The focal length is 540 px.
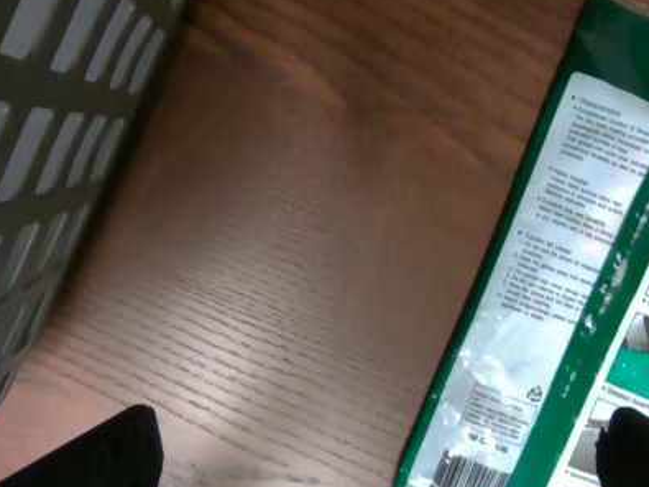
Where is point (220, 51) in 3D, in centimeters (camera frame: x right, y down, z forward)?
(-4.8, -8.9, 25.5)

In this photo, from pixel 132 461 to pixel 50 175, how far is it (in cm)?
10.9

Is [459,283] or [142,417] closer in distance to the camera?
[142,417]

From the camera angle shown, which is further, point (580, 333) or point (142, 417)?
point (580, 333)

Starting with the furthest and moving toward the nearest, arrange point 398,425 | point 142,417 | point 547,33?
point 398,425
point 547,33
point 142,417

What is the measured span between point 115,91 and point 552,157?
0.190 m

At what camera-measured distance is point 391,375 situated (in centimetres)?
27.3

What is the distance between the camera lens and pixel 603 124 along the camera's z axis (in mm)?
242

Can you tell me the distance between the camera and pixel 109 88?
0.180m

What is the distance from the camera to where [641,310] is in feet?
0.811

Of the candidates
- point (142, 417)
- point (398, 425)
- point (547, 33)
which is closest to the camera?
point (142, 417)

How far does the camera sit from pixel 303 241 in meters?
0.266

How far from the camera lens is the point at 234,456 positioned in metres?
0.281

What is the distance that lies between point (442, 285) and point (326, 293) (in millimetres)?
59

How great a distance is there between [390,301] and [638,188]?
0.132m

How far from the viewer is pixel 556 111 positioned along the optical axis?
0.807 ft

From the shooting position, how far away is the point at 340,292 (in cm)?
26.8

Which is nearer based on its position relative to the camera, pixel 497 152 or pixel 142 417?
pixel 142 417

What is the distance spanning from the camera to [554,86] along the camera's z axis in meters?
0.250

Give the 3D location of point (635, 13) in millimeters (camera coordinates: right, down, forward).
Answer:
(150, -111, 243)

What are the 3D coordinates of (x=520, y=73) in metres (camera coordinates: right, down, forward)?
(0.095, -0.083, 0.252)

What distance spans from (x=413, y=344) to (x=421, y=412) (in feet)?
0.122

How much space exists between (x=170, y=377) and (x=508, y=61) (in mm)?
229
